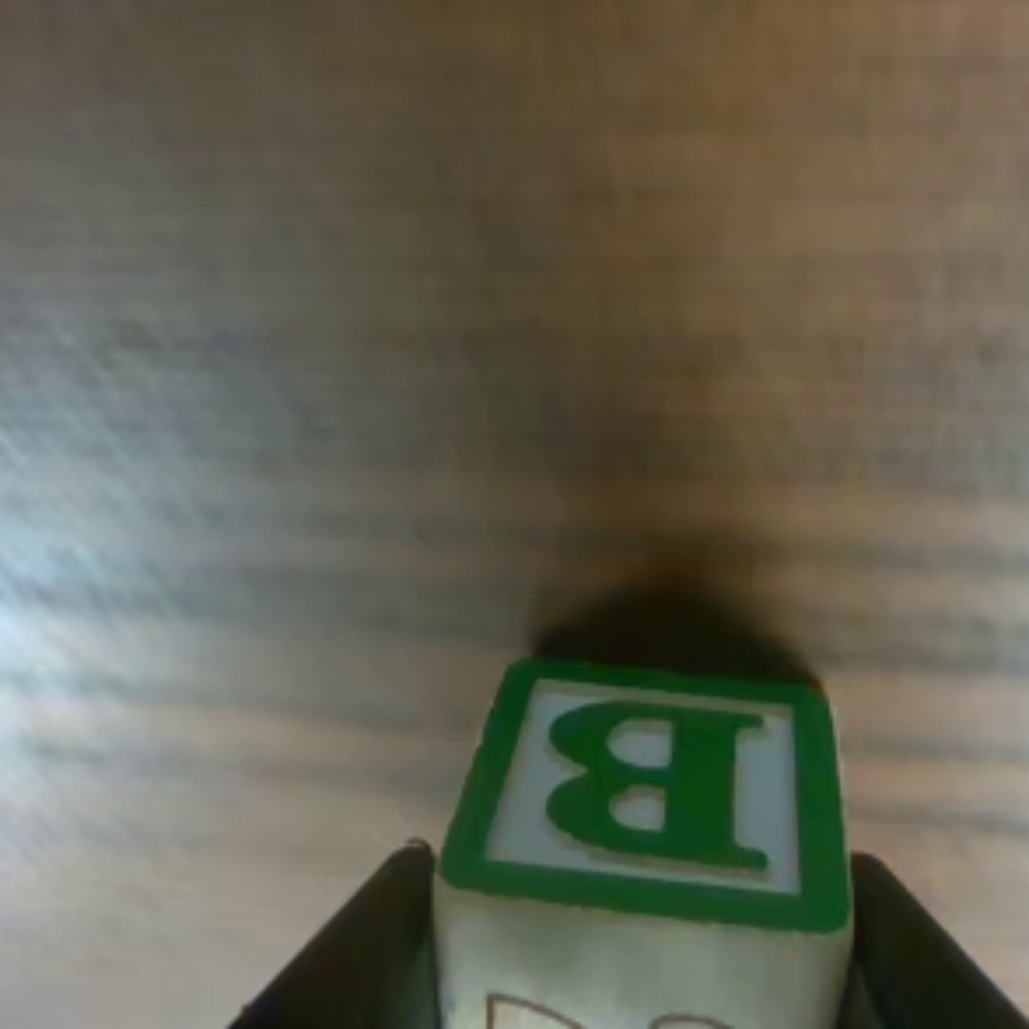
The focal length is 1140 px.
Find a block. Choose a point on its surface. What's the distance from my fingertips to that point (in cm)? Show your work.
Where the fingertips would meet: pixel (628, 911), depth ≈ 9.5 cm
Block: pixel (645, 862), depth ≈ 8.2 cm
Forward = object depth - fingertip depth = 8.2 - 9.5 = -1.3 cm
Right of the fingertips ≈ 0.1 cm
Down from the fingertips ≈ -0.8 cm
Straight-line distance = √(forward² + right² + down²) = √((-1.3)² + 0.1² + (-0.8)²) = 1.5 cm
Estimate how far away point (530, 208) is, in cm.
8.5
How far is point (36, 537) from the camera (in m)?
0.107
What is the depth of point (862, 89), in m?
0.077
